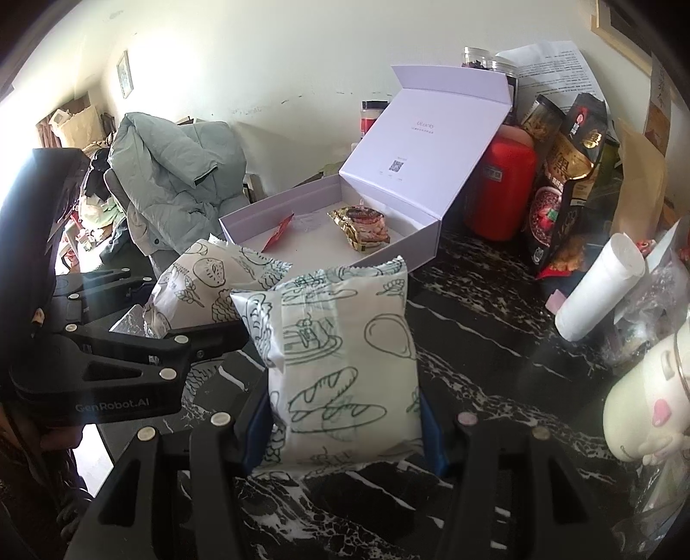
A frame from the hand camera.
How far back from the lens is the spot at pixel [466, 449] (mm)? Looks like 61 millimetres.
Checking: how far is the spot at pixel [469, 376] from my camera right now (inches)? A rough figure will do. The depth is 9 inches.
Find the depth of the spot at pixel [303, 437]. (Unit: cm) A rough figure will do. That's 8 centimetres.
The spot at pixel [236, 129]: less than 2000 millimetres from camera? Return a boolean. true
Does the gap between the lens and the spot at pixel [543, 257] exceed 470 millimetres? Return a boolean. false
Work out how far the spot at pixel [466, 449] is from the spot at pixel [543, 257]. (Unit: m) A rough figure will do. Estimated: 0.34 metres.
